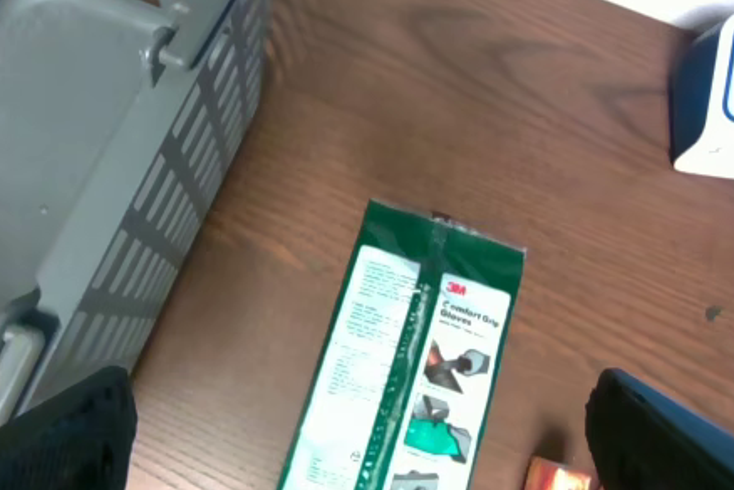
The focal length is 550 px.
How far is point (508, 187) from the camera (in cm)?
47.6
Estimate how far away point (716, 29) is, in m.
0.448
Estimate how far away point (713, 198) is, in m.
0.491
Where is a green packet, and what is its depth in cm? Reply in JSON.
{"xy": [384, 447], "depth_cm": 40.1}
